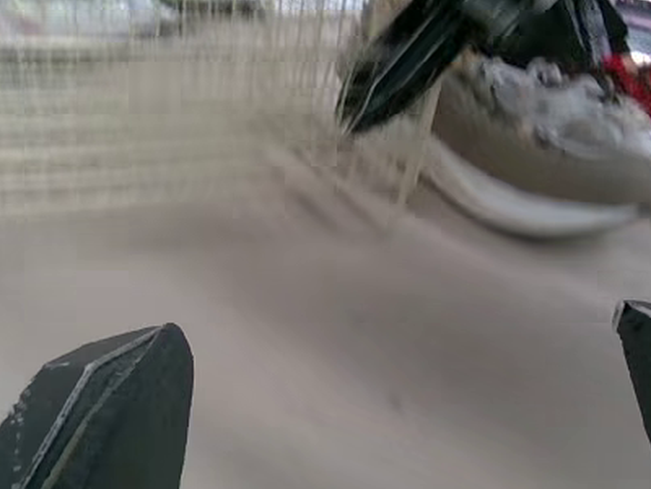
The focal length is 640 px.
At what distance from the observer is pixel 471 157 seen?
402mm

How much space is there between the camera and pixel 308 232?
0.344m

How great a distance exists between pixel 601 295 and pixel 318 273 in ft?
0.483

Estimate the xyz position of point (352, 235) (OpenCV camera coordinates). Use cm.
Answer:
(1.5, -0.5, 34.8)

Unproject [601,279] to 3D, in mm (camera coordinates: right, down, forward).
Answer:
(149, 19, 343)

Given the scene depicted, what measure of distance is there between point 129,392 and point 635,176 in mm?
369

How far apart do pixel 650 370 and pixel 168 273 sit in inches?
9.15

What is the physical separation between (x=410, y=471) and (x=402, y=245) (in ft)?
0.522

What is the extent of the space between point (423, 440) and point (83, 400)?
17.1 centimetres

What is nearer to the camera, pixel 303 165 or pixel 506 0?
pixel 506 0

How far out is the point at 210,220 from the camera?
340 mm

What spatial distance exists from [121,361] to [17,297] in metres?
0.210

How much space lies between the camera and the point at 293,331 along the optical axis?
0.873ft

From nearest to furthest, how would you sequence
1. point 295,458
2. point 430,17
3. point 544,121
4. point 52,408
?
point 52,408, point 295,458, point 430,17, point 544,121

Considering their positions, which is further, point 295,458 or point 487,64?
point 487,64

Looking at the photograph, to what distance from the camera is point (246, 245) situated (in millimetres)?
324

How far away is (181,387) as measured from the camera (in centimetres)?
9.3

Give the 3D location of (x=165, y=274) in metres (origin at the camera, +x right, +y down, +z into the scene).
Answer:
(-0.072, 0.014, 0.290)

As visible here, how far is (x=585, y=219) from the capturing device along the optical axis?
37.8 centimetres

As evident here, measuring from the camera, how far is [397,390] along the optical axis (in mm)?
242

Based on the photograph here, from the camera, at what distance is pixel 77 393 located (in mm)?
69

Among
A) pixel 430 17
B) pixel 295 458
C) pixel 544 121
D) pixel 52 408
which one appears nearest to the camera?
pixel 52 408
